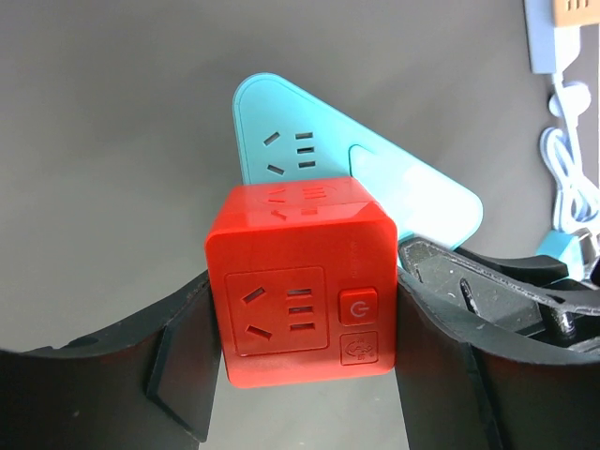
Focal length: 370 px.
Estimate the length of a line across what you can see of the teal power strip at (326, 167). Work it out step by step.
Physical size ≈ 12.5 cm
Opposite edges: (233, 112), (456, 245)
Size in the image = √((456 − 233)² + (245 − 112)²) = 260 px
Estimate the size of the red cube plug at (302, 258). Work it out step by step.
Physical size ≈ 7.6 cm
Opposite edges: (296, 182), (312, 380)
Size in the image = √((312 − 296)² + (380 − 182)²) = 199 px
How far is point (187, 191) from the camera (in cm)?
22.0
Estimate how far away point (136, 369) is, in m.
0.070
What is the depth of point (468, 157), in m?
0.359
